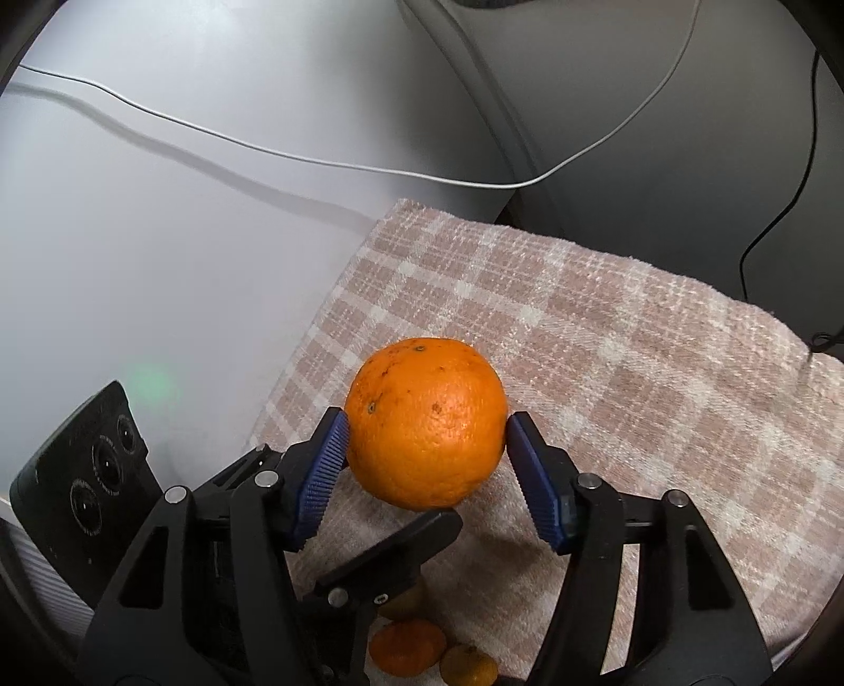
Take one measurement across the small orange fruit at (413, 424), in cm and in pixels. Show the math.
Physical span ~ 5.6 cm
Endpoints: (349, 424), (504, 424)
Span in pixels = 504 - 349 = 155 px
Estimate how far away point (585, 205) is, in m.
0.312
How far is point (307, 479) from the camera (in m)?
0.075
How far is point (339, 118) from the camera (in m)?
0.208
